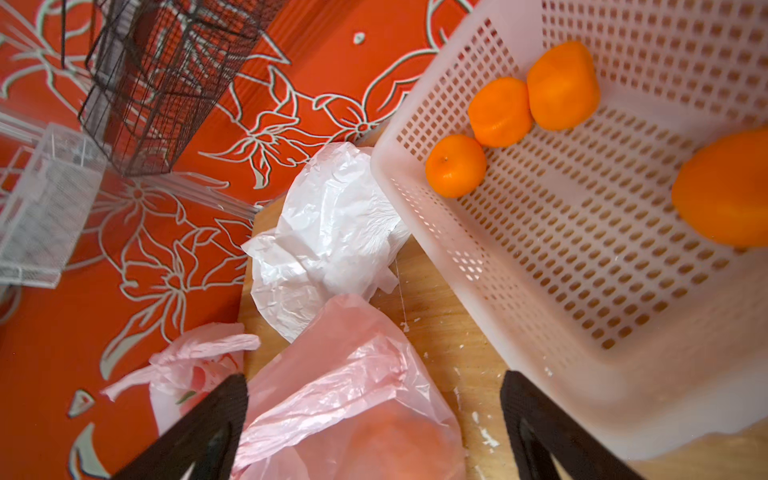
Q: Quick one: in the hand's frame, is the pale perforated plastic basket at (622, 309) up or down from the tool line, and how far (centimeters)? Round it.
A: The gripper should go 7 cm down.
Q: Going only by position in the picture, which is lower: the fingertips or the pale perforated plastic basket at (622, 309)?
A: The fingertips are lower in the picture.
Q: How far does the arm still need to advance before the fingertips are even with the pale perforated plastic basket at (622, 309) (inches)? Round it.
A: I'd say 5 in.
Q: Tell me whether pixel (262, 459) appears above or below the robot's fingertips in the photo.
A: Pixel (262, 459) appears below the robot's fingertips in the photo.
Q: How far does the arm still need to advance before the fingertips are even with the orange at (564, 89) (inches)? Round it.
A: I'd say 9 in.
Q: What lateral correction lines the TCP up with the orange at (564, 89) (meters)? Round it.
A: I'd say 0.18 m to the right.
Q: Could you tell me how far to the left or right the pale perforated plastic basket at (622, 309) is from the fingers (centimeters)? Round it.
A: Maybe 21 cm to the right.
